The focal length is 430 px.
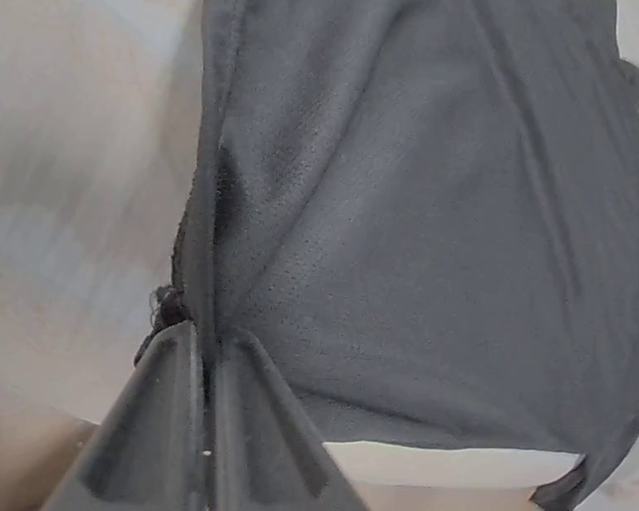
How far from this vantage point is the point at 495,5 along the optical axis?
0.797 ft

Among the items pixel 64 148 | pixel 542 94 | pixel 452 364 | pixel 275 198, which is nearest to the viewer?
pixel 64 148

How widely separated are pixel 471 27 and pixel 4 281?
25.0cm

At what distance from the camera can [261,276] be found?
137mm

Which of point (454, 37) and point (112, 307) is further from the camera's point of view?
point (454, 37)

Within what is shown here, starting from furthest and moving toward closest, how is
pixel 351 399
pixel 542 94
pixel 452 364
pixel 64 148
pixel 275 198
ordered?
pixel 542 94
pixel 452 364
pixel 351 399
pixel 275 198
pixel 64 148

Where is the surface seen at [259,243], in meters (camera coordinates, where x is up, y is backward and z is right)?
(0.003, -0.133, -0.018)

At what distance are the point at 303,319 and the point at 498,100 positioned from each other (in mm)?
168

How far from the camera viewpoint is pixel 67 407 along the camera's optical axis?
0.118 meters

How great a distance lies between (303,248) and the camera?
14.7cm

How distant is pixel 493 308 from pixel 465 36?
141 millimetres

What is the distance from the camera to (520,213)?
0.239 metres

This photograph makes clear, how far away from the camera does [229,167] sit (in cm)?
12.7

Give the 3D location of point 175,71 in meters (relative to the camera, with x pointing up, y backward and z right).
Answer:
(0.056, -0.120, -0.044)

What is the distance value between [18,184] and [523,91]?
266mm

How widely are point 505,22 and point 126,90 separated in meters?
0.243

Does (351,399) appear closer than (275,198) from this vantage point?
No

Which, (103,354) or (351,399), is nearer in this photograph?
(103,354)

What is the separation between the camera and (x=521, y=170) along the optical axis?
0.790ft

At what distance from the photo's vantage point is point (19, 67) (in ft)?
0.293

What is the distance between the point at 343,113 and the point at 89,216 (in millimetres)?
93

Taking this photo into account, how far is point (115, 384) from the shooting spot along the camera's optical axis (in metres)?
0.123

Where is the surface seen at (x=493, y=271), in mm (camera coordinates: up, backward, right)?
(-11, -223, 87)
